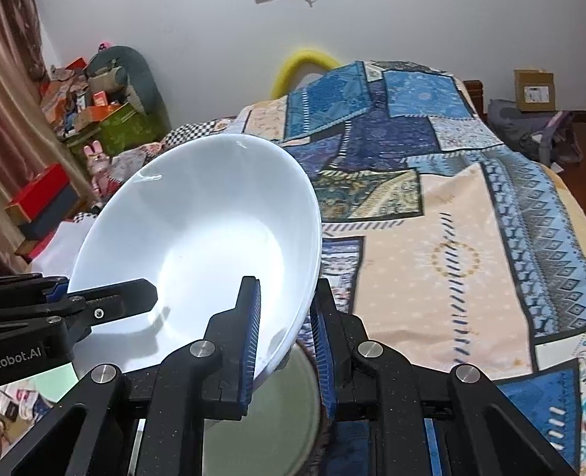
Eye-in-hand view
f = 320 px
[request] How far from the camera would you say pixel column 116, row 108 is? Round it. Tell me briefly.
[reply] Pixel column 116, row 108 sits 150 centimetres from the camera.
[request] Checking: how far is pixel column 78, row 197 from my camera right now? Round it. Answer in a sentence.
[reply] Measured from the camera, pixel column 78, row 197 is 110 centimetres away.
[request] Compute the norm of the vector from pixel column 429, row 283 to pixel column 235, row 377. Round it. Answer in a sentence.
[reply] The vector from pixel column 429, row 283 to pixel column 235, row 377 has a length of 27 centimetres.
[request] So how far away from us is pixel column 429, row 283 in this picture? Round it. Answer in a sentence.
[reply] The distance between the lens and pixel column 429, row 283 is 30 centimetres.
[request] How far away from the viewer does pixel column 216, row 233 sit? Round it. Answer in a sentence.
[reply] From the viewpoint of this photo, pixel column 216, row 233 is 18 centimetres away.
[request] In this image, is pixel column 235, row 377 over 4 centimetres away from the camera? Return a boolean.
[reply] True
